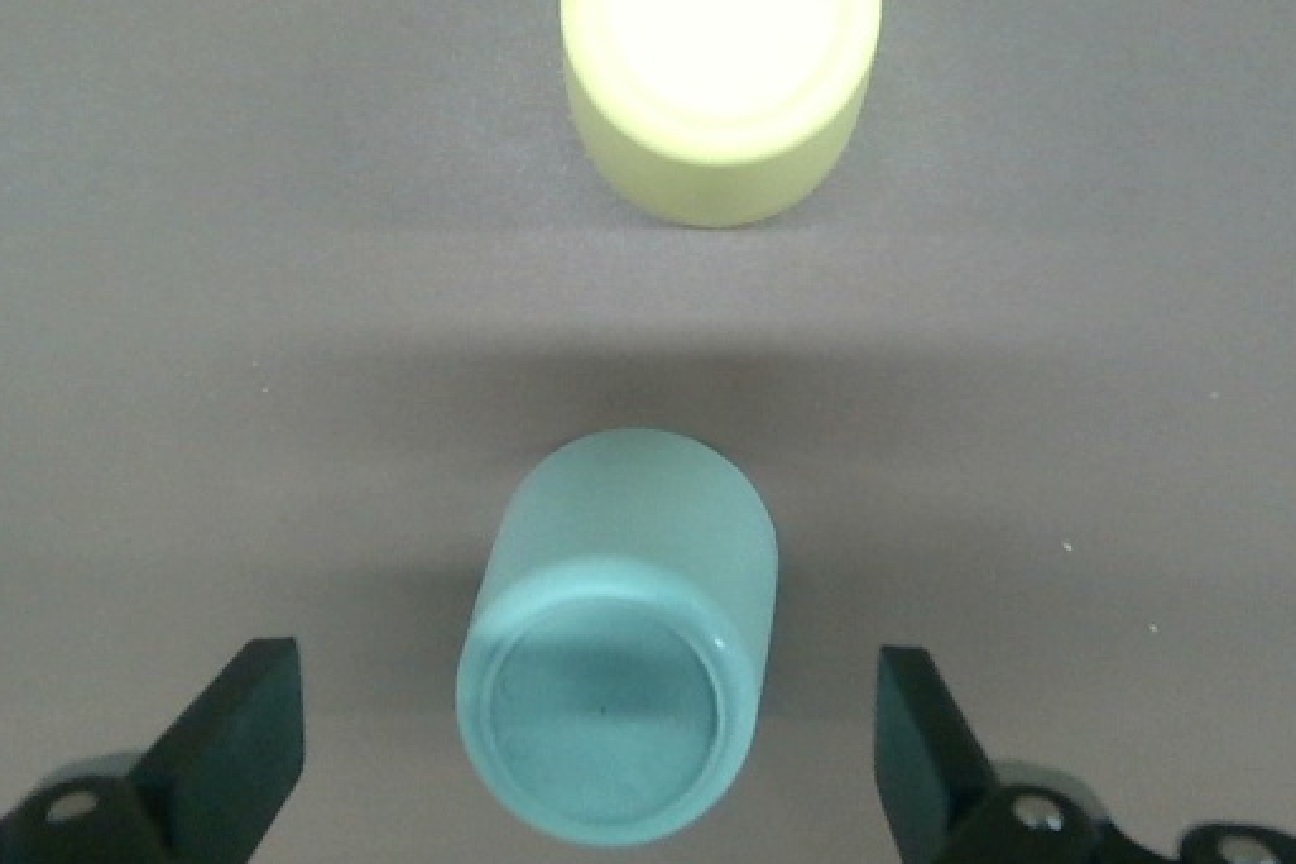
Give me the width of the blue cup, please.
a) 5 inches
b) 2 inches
b
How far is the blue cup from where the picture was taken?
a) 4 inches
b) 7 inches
b
